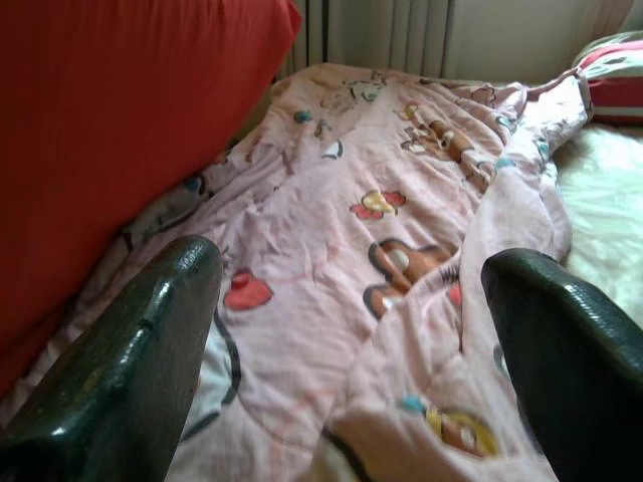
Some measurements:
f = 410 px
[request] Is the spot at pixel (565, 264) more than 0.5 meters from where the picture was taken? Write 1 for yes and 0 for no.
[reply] 1
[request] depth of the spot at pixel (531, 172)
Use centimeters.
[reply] 67.7 centimeters
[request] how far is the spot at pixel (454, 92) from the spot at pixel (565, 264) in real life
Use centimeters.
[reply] 77.9 centimeters
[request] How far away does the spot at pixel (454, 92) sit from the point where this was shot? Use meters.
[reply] 1.208 meters
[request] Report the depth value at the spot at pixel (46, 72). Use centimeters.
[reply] 23.2 centimeters
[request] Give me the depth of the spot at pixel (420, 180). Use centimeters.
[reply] 76.3 centimeters
